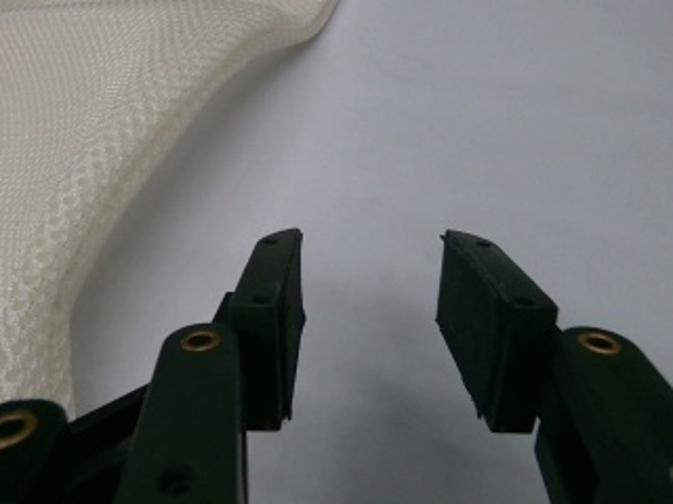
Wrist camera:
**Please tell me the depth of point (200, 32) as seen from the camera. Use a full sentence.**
Point (200, 32) sits 7.3 inches from the camera.

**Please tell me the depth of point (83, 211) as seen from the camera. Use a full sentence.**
Point (83, 211) sits 5.3 inches from the camera.

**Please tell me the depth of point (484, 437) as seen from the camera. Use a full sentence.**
Point (484, 437) sits 4.9 inches from the camera.

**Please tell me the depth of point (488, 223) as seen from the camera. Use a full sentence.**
Point (488, 223) sits 6.6 inches from the camera.

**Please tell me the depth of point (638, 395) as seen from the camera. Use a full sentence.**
Point (638, 395) sits 2.3 inches from the camera.

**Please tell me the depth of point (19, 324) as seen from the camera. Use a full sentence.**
Point (19, 324) sits 4.8 inches from the camera.

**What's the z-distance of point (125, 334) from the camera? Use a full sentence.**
The range from the camera to point (125, 334) is 5.9 inches.

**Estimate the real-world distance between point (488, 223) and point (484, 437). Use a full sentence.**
Point (484, 437) lies at a distance from point (488, 223) of about 3.0 inches.

